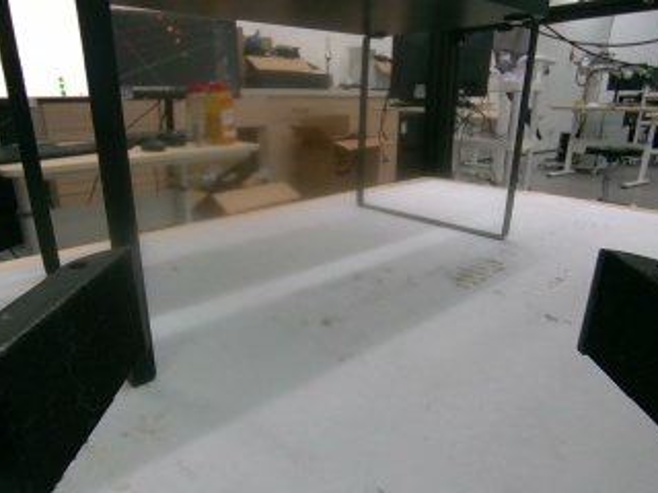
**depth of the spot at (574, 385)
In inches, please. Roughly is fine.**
Estimated at 9 in.

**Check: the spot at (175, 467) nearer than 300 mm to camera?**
Yes

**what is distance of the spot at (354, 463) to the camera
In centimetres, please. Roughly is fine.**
I'd estimate 18 cm.

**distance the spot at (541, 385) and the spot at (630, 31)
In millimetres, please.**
About 3422 mm apart.

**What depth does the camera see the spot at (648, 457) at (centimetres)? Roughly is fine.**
Depth: 18 cm.

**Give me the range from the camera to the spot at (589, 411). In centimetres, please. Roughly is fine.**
Its depth is about 21 cm.

